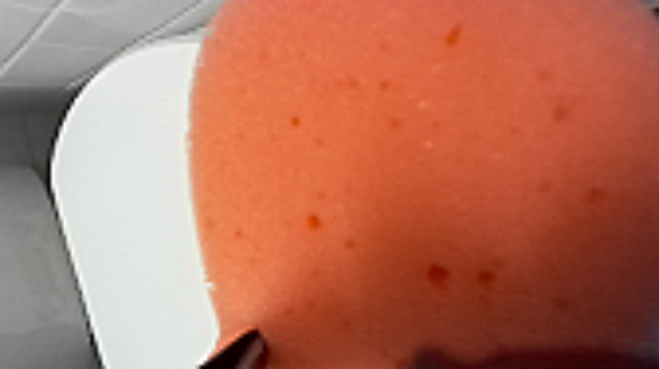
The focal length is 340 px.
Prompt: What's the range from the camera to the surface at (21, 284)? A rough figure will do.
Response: Approximately 15 in

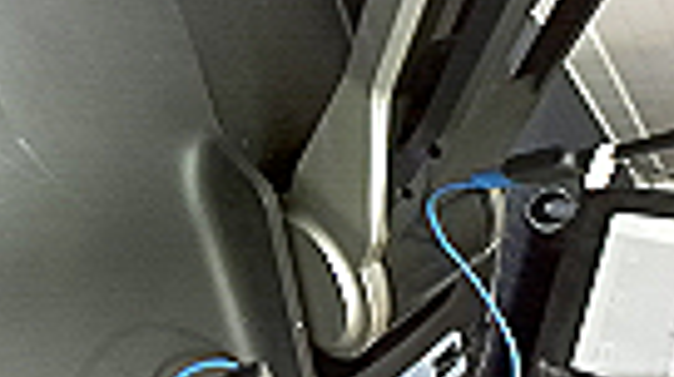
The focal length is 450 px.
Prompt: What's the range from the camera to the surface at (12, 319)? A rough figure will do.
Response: Approximately 9 in

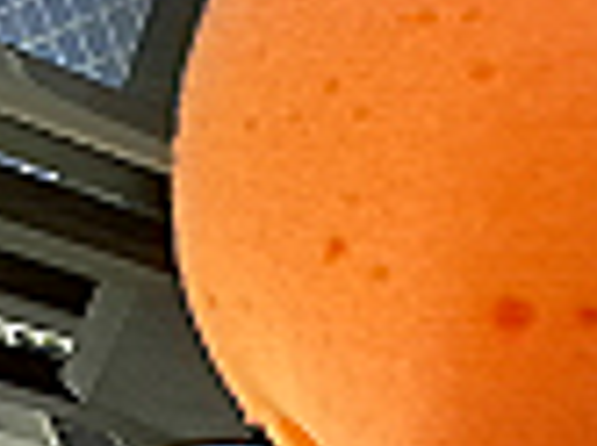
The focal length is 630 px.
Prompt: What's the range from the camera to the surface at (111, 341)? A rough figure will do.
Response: Approximately 9 in

